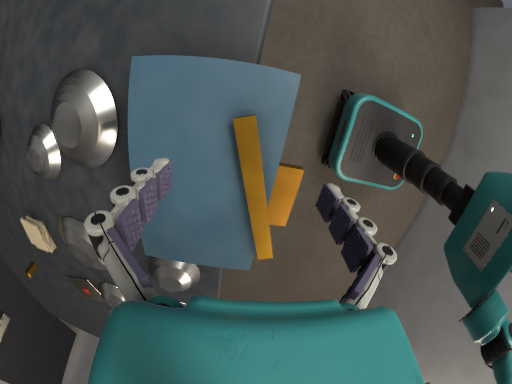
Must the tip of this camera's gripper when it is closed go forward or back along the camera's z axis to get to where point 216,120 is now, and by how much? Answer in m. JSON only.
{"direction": "forward", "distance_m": 0.023}

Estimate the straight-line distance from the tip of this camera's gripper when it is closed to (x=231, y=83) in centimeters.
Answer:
9.0

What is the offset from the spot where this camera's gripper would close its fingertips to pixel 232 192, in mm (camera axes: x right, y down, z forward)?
(-20, 7, 63)

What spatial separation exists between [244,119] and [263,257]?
0.174m

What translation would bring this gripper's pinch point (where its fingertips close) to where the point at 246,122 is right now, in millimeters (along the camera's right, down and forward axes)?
(-3, -54, 17)

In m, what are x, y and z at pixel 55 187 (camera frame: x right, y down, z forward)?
(-0.398, -0.009, 0.254)

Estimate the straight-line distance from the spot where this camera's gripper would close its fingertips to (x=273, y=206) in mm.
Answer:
82

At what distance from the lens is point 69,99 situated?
0.527ft

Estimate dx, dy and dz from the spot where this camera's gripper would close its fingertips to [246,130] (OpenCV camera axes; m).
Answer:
(-0.003, -0.048, 0.020)

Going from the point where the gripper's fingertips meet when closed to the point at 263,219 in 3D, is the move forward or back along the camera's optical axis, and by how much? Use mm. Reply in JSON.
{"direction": "forward", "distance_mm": 71}

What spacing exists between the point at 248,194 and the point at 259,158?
40mm

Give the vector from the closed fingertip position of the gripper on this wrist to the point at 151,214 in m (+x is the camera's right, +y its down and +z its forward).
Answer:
(-0.058, 0.020, -0.040)

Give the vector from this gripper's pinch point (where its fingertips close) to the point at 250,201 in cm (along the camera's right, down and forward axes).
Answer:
(0.0, 1.6, 5.8)

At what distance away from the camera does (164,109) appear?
16.2cm

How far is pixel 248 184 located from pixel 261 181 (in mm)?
13

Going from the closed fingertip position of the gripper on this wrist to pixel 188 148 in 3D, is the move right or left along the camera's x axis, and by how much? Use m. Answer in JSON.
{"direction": "left", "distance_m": 0.060}

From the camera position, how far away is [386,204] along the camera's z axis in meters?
1.407

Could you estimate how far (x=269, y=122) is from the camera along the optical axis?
17.7 centimetres

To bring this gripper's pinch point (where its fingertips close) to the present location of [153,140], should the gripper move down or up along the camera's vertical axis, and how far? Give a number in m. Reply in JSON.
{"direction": "up", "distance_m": 0.045}

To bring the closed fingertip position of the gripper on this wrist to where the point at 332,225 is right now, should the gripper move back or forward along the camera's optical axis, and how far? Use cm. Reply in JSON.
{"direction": "back", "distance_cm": 1.8}
